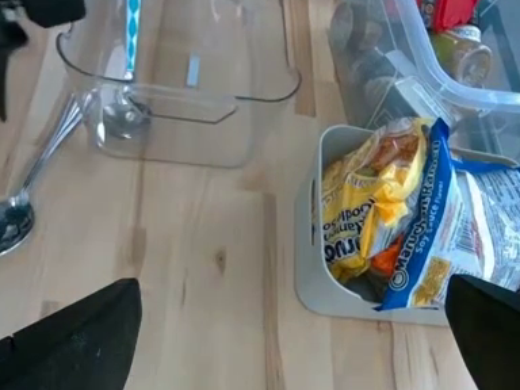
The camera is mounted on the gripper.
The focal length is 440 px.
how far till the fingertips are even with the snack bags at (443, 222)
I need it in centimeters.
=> ~17.8 cm
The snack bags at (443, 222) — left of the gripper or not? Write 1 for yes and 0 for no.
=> 0
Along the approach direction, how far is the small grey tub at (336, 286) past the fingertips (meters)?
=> ~0.173 m
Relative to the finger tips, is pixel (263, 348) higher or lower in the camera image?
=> lower
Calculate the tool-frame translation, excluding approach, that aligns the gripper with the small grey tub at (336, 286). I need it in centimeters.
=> 4.0 cm to the right, 8.9 cm down
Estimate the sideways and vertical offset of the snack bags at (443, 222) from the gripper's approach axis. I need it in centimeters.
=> 10.9 cm to the right, 4.4 cm down
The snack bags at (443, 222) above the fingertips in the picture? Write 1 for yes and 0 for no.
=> 1
